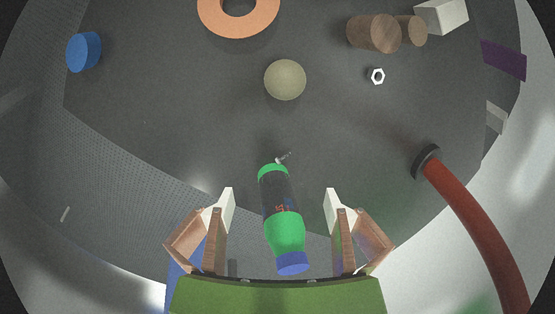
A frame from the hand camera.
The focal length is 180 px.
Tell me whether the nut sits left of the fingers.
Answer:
no
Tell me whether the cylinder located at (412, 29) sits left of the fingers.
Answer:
no
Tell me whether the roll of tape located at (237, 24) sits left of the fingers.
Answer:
yes
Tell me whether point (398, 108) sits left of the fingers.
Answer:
no
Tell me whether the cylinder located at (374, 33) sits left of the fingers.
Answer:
no
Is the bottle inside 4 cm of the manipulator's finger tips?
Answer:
yes
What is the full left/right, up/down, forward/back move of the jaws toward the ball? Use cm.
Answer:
right by 0.4 / up by 9.2 / forward by 4.1
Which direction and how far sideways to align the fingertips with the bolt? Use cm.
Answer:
right by 0.3
